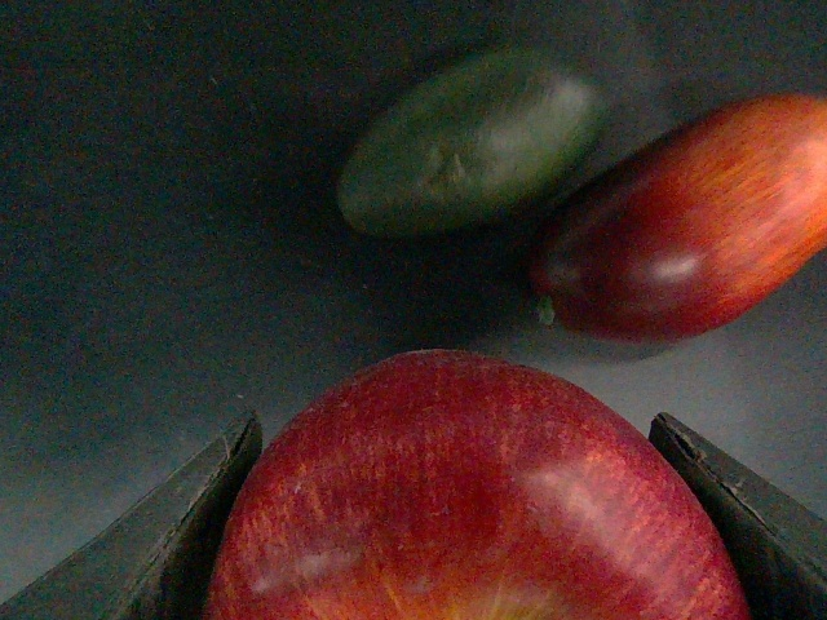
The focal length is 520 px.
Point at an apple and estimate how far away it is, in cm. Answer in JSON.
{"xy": [458, 485], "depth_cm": 6.0}
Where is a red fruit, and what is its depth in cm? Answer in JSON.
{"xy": [676, 242], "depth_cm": 15.1}
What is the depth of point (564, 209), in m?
0.183
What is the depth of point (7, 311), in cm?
22.8
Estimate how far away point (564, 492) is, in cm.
6.1
